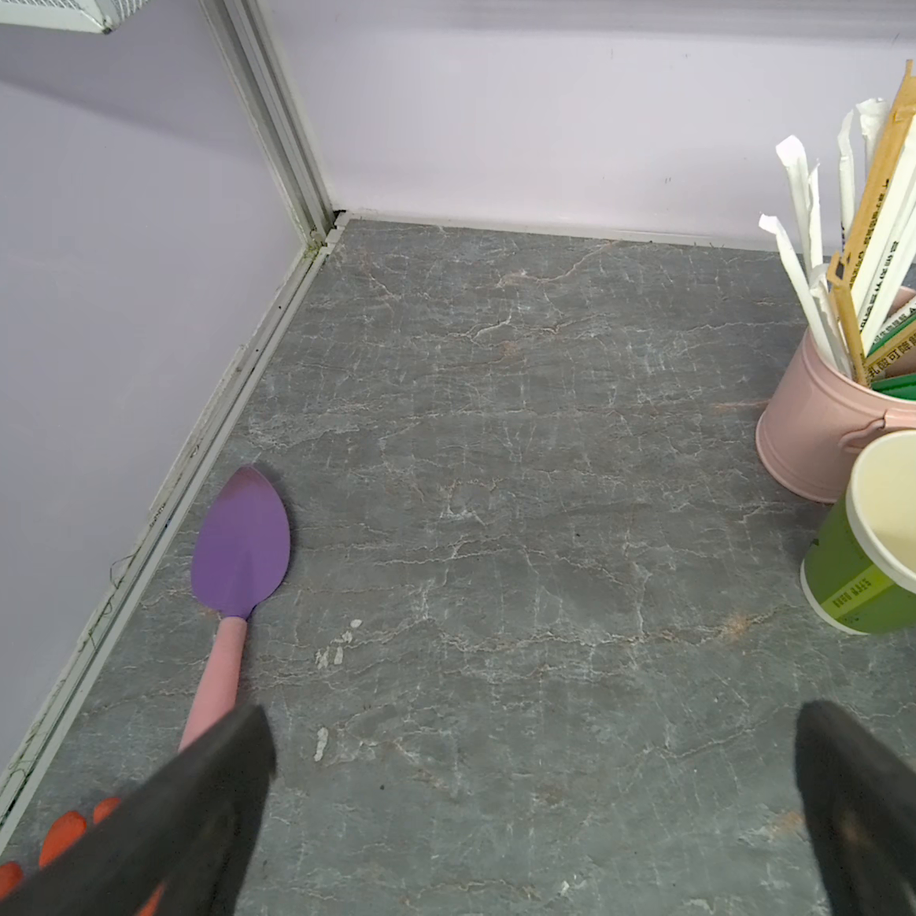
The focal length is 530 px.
1. If I draw an arrow from the purple spatula at (241, 556) to the gripper, does it point right or left?
right
2. Imagine a barrier running down the right edge of the frame. Which would be nearer to it sideways, the purple spatula at (241, 556) or the pink cup at (823, 419)?
the pink cup
